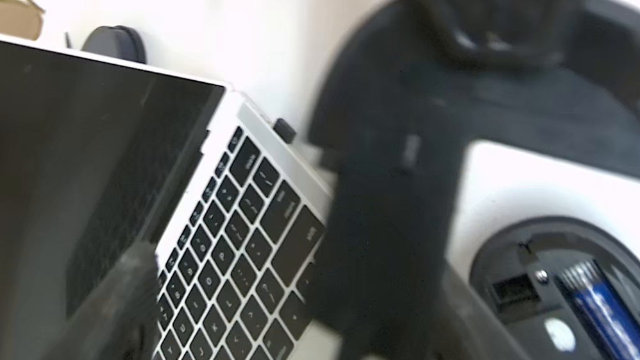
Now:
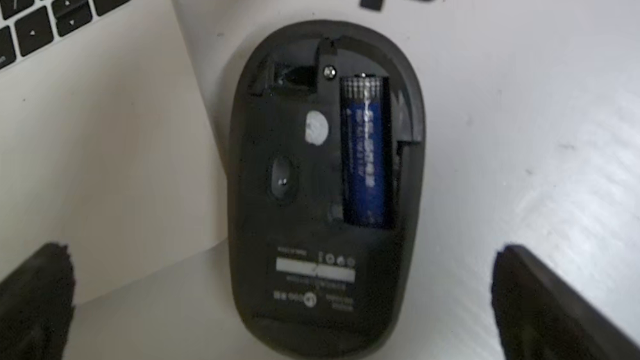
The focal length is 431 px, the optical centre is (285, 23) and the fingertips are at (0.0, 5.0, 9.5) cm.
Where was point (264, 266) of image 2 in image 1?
out of view
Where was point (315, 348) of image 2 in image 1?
out of view
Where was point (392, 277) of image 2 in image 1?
out of view
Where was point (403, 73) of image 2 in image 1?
[606, 246]
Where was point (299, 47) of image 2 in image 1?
[503, 261]
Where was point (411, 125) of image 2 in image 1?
out of view
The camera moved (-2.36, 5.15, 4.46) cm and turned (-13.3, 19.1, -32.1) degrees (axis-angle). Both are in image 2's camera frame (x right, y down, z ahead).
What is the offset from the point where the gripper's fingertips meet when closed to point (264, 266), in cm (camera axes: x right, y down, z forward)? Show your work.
Match in image 1: out of view, so can't triangulate
Estimated depth: about 13.4 cm
Right of the camera: about -0.7 cm
Down from the camera: about 7.1 cm
Offset = (right, down, depth) - fingertips = (-0.7, 7.1, 13.4) - (0.0, 5.0, 9.5) = (-0.7, 2.1, 3.9) cm
Between the fingers? no
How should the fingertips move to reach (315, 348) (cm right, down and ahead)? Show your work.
Match in image 1: out of view, so can't triangulate
Estimated depth: about 12.8 cm
Right of the camera: about 0.9 cm
Down from the camera: about 9.1 cm
Offset = (right, down, depth) - fingertips = (0.9, 9.1, 12.8) - (0.0, 5.0, 9.5) = (0.9, 4.1, 3.3) cm
Between the fingers? no
